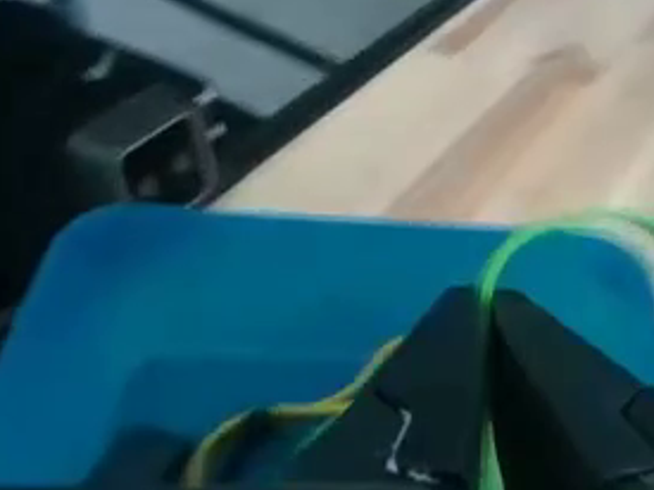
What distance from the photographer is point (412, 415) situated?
7.0cm

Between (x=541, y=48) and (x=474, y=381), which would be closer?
(x=474, y=381)

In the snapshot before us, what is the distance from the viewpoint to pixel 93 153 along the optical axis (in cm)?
29.4

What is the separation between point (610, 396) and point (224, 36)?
6.154 ft

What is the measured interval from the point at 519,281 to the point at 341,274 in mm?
60

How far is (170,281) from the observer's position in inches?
10.72

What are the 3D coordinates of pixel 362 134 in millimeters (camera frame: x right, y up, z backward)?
(18, 55, -383)

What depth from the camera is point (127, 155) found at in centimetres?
29.6

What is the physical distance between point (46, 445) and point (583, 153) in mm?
266

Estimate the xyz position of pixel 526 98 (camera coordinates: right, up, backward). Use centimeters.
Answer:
(10.6, 7.8, -40.1)

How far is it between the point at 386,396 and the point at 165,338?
0.735 feet

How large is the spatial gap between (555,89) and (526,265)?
7.45 inches

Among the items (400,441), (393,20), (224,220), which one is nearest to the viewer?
(400,441)

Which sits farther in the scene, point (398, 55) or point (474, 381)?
point (398, 55)

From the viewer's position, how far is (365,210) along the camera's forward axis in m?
0.347

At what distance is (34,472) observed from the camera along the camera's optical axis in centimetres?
23.3

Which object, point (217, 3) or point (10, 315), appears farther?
point (217, 3)

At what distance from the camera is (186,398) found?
281mm

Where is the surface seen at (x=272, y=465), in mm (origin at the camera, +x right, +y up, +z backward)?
(-17, -70, -257)

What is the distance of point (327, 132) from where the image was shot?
0.385 m

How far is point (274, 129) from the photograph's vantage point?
0.384m

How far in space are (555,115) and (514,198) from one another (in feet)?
0.229

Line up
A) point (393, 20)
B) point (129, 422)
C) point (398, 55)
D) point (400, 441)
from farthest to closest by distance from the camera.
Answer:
point (393, 20) > point (398, 55) > point (129, 422) > point (400, 441)
